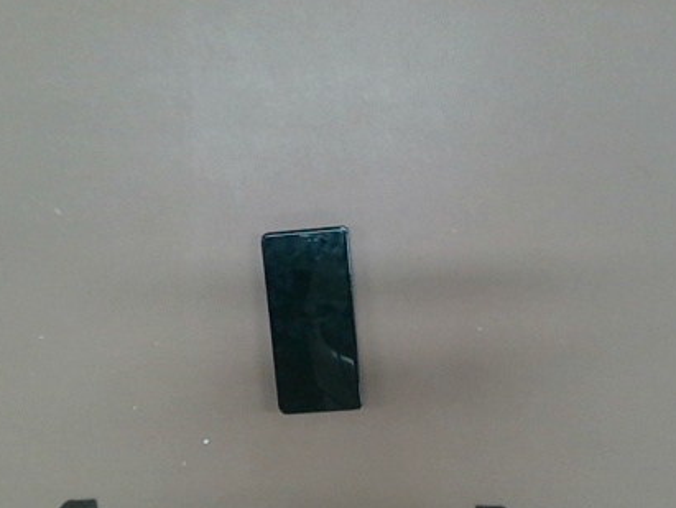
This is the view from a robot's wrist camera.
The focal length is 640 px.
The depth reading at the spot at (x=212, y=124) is 519 mm.
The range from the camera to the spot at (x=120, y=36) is 511 mm.
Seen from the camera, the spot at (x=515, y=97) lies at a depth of 515 mm.
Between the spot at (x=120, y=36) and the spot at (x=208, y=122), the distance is 95 mm.
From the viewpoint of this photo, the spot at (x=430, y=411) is 550 mm away.
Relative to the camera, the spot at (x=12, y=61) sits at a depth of 514 mm.
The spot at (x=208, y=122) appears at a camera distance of 519 mm.
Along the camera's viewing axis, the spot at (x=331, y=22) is 509 mm out.
